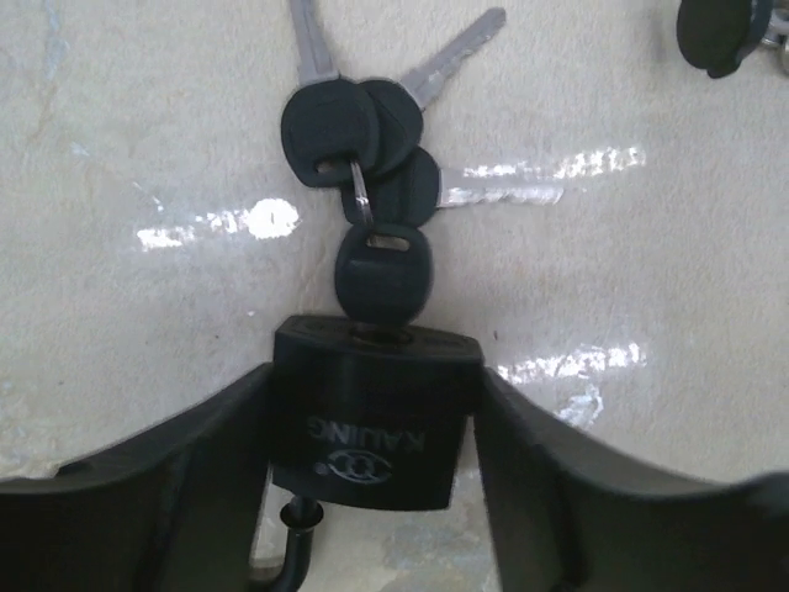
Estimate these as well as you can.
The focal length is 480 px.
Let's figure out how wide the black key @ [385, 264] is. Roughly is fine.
26 millimetres

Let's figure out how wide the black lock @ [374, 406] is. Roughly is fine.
53 millimetres

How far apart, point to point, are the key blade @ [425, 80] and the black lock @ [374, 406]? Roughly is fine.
91 millimetres

